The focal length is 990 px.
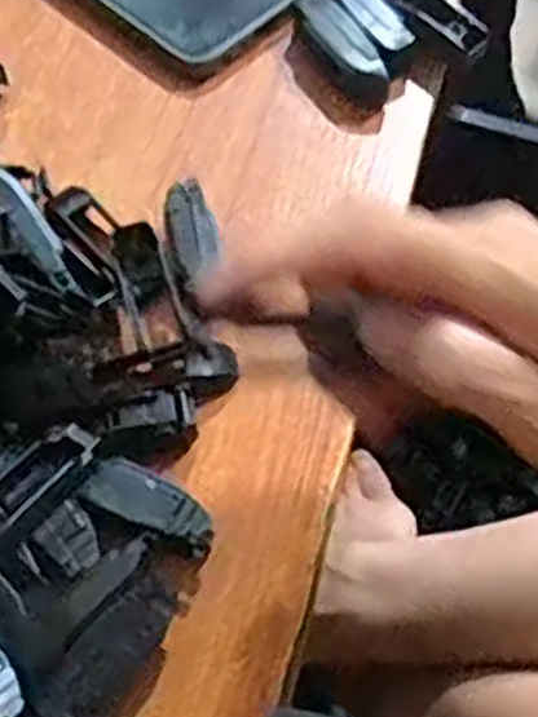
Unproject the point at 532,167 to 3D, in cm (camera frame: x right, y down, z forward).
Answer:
(20.5, -14.9, 76.5)

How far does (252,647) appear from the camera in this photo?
29.3 cm

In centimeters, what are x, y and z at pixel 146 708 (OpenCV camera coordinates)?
(-3.4, 9.9, 28.5)

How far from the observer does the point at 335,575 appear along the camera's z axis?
50.7 cm

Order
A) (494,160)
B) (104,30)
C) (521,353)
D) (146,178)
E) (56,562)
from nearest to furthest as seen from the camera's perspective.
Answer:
(521,353), (56,562), (146,178), (104,30), (494,160)

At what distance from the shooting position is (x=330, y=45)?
1.292ft

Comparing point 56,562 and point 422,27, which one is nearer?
point 56,562

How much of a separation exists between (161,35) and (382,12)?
0.296 ft

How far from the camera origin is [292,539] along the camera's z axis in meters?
0.310

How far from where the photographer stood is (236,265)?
0.229 m

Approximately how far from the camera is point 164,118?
394 mm

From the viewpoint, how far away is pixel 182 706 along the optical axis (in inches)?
11.24

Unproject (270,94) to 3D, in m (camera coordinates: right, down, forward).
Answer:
(0.001, -0.106, 0.398)

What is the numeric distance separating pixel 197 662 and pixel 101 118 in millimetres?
217

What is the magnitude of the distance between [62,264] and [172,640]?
13.3cm

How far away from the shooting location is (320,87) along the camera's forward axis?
0.401 meters

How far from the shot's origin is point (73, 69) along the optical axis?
40.9 centimetres

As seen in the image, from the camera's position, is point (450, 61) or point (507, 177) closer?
point (450, 61)

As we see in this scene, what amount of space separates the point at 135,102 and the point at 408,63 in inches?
4.39

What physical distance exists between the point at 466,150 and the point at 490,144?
0.064ft

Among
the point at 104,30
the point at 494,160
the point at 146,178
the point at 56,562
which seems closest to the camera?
the point at 56,562

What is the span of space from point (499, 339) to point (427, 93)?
0.663 feet
